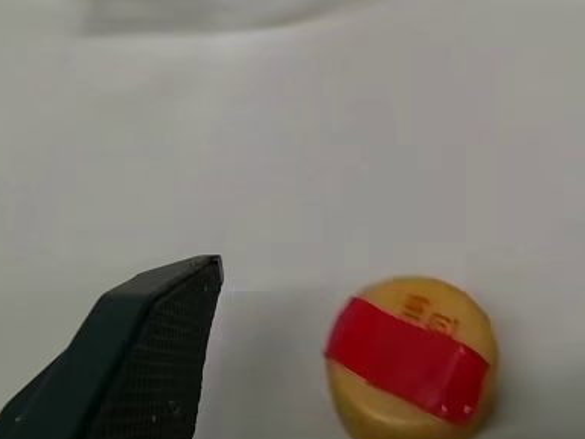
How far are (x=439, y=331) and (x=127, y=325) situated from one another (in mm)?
47

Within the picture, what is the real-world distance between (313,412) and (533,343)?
0.04 meters

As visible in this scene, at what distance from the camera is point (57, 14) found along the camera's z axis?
0.19 m

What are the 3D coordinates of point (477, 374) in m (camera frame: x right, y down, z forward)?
(0.028, 0.023, 0.089)

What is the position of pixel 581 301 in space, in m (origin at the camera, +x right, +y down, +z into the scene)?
(0.050, 0.014, 0.101)

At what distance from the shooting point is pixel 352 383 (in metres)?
0.09

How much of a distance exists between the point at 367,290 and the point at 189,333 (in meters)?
0.03

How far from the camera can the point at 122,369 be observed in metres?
0.07

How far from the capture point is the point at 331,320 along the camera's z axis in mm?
108

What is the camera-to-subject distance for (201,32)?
0.18 metres

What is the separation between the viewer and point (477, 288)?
0.352 feet

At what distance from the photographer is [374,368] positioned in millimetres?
93

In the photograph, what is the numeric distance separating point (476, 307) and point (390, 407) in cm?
2.2

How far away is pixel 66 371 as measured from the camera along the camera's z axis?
0.07 meters

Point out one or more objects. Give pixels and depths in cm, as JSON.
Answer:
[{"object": "cap", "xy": [412, 368], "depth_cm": 9.1}]
